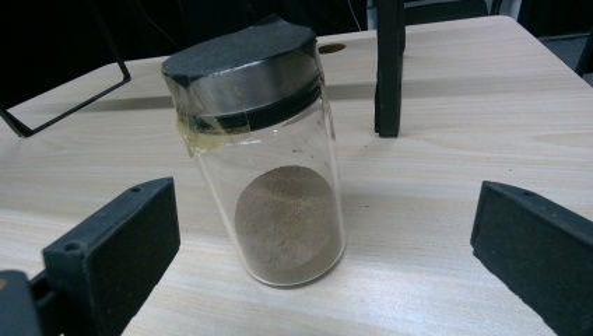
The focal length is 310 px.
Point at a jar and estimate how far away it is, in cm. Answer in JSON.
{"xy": [256, 128], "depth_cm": 9.5}
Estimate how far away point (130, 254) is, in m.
0.066
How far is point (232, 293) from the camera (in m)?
0.150
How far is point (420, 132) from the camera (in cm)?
23.4
